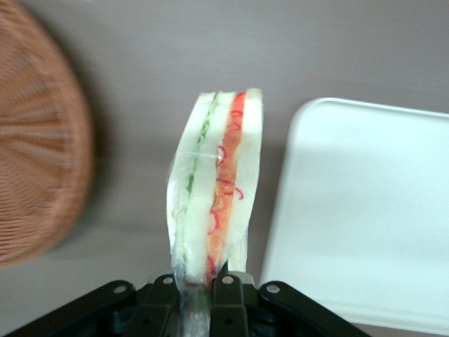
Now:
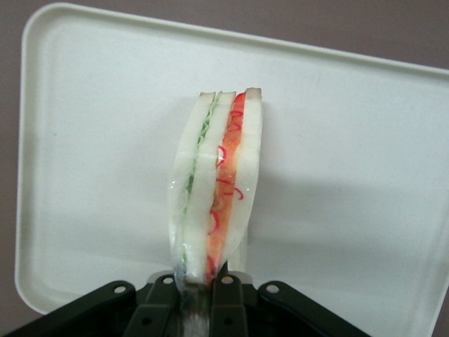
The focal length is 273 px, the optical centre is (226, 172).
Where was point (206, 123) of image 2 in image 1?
moved
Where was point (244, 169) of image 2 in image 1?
moved
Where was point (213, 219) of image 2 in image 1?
moved
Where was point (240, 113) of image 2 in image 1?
moved
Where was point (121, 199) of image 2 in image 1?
[340, 231]
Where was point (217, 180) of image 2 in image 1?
moved
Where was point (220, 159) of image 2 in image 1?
moved
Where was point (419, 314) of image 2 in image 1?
out of view
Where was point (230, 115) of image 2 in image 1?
moved
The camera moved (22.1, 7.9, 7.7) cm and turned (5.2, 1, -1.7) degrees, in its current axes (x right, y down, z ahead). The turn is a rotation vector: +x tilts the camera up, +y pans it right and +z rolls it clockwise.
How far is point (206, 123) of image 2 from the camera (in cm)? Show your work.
Match in image 1: it moved, so can't triangulate
Depth ≈ 15.6 cm
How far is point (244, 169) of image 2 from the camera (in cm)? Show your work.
Match in image 1: it moved, so can't triangulate
Depth ≈ 13.8 cm
